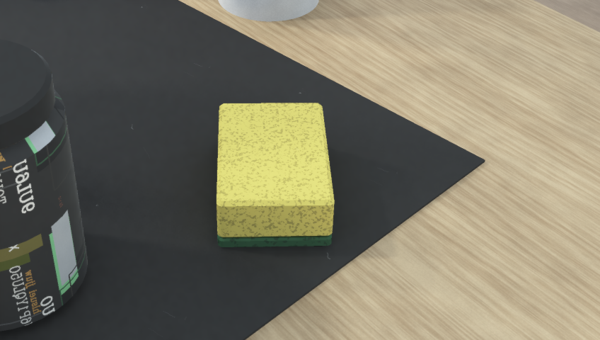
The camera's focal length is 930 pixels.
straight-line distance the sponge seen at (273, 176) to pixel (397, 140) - 109 mm
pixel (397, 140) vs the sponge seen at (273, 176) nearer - the sponge seen at (273, 176)
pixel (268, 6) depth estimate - 656 mm
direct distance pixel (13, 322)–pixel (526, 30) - 419 mm
